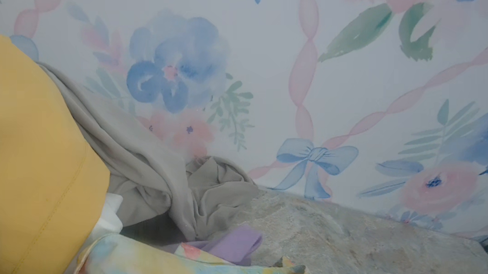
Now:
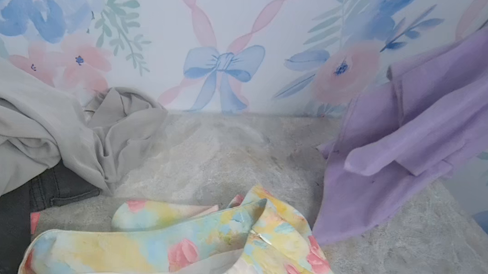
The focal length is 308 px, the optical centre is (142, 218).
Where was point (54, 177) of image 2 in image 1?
[158, 223]
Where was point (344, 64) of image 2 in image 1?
[438, 178]
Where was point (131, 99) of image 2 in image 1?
[226, 170]
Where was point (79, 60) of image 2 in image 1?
[189, 129]
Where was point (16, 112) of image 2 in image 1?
[149, 167]
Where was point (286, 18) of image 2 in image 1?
[384, 128]
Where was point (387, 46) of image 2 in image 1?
[487, 171]
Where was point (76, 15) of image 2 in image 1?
[198, 96]
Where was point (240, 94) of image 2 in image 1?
[325, 184]
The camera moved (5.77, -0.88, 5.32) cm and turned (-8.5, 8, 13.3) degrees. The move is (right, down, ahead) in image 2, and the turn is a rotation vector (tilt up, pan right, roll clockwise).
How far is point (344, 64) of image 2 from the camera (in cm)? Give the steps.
Match in image 1: (438, 178)
Lens distortion: small, but non-square pixels can throw off triangulation
Depth ~ 57.6 cm
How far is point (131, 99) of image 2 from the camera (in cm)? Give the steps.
Match in image 1: (226, 170)
Lens distortion: small, but non-square pixels can throw off triangulation
Depth ~ 47.5 cm
